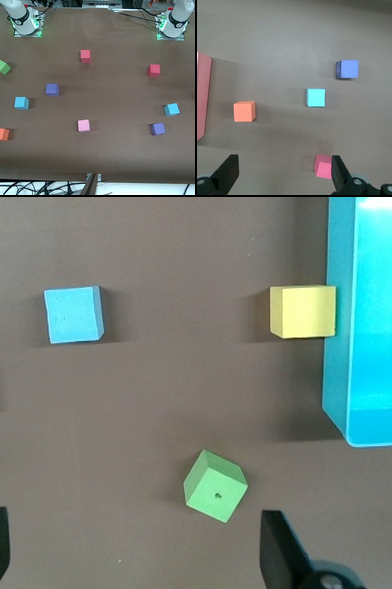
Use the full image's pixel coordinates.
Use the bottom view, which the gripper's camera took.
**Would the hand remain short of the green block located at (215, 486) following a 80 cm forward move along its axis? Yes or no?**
No

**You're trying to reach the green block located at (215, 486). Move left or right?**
Right

